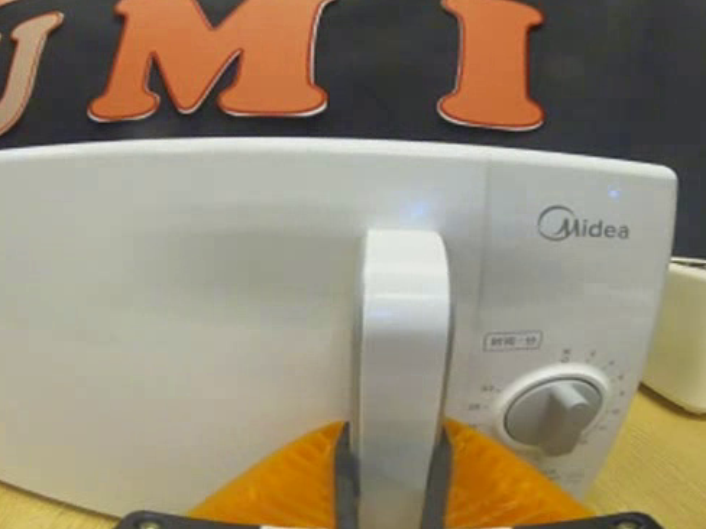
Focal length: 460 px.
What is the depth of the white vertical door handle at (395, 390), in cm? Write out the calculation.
Real span ≈ 2.4 cm
Endpoints: (355, 387), (444, 394)
Apparent span = √((444 − 355)² + (394 − 387)²) = 89 px
Depth = focal length × real span ÷ apparent span = 460 × 2.4 ÷ 89 = 12.4 cm
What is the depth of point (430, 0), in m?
0.61
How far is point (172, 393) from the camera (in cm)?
14.8
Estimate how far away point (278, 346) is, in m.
0.14
